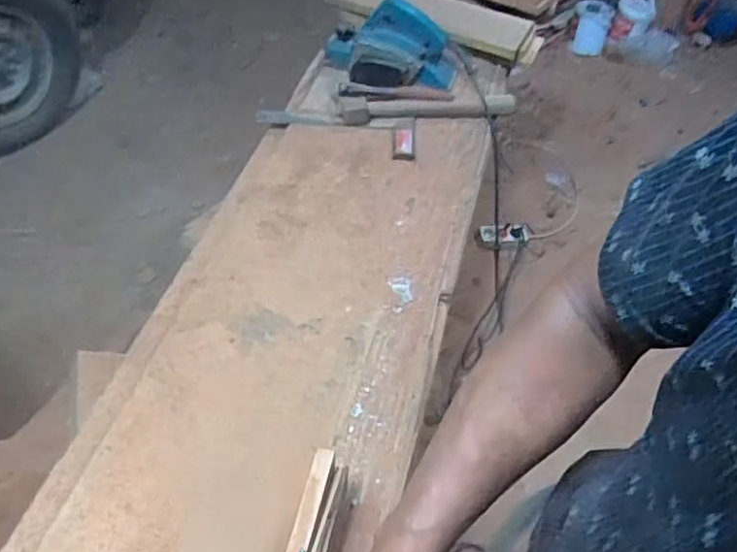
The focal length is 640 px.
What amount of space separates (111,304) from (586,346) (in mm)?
1872

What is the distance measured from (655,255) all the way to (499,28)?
1.232m

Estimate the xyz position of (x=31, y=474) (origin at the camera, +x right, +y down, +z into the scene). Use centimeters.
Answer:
(-60.6, 35.9, 117.4)

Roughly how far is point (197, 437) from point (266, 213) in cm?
41.0

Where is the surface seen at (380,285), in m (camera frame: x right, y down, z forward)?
(0.019, 0.016, 1.002)

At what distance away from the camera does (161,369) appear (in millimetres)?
866

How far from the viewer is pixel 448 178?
116.8 centimetres

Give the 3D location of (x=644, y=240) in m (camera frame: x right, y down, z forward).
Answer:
(0.157, -0.020, 0.361)

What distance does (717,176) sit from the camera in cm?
30.8

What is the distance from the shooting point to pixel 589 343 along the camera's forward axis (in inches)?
16.60

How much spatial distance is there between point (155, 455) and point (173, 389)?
8.8 cm

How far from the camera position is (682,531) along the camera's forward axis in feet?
0.924

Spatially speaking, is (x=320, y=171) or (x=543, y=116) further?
(x=543, y=116)

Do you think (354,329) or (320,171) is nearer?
(354,329)

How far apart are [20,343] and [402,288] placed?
1414mm

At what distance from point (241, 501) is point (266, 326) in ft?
0.845

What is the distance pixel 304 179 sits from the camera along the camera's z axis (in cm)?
114.7

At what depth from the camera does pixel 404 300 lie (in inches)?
39.00

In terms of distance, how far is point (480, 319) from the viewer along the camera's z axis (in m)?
1.925

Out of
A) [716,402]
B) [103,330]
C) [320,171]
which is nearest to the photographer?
[716,402]

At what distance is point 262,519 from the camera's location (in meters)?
0.761

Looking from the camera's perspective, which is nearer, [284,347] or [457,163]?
[284,347]

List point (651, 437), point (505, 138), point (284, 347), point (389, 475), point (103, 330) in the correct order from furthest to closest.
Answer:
point (505, 138) → point (103, 330) → point (284, 347) → point (389, 475) → point (651, 437)
